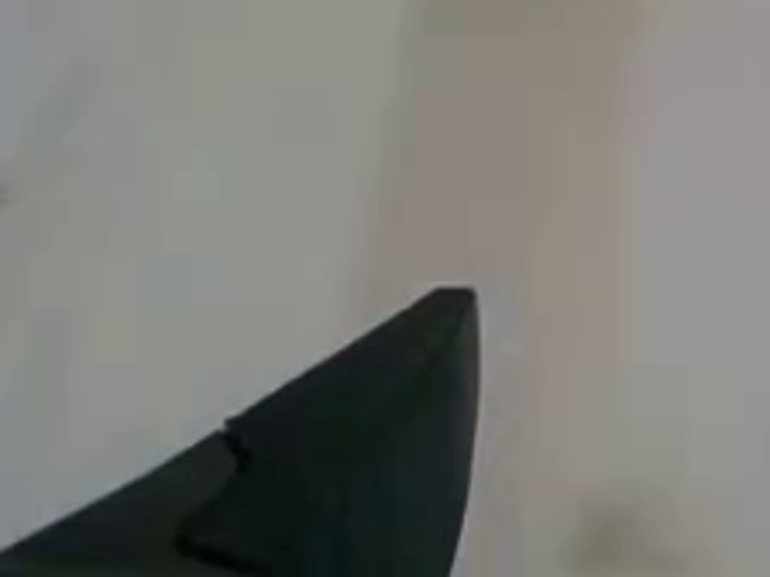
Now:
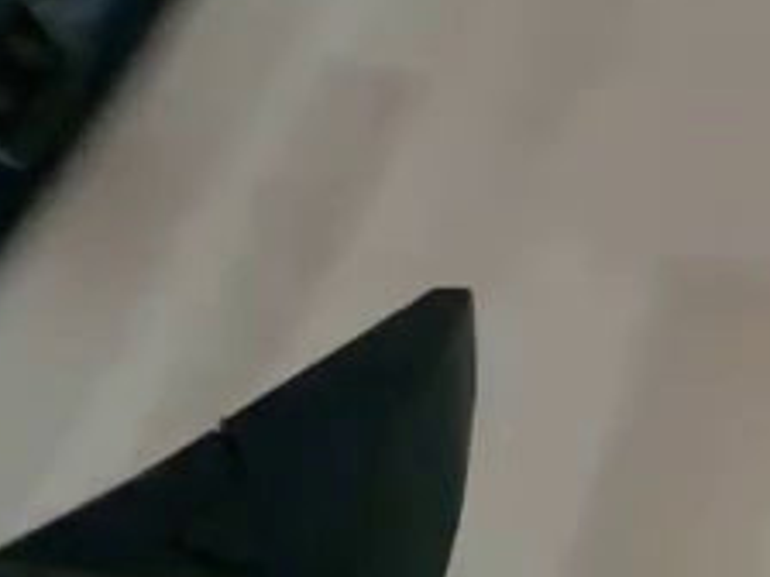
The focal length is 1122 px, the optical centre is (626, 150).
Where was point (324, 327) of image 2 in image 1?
out of view
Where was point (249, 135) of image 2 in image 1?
out of view
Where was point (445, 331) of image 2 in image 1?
on the gripper
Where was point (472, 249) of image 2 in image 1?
out of view
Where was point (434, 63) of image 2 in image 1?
out of view
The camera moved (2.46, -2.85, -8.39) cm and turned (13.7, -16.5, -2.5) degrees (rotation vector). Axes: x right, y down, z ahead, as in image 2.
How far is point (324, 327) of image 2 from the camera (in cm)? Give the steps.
In image 1: out of view, so can't triangulate
Depth by eye ≈ 31.4 cm
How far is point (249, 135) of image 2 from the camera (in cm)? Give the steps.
In image 1: out of view, so can't triangulate
Depth by eye ≈ 35.3 cm
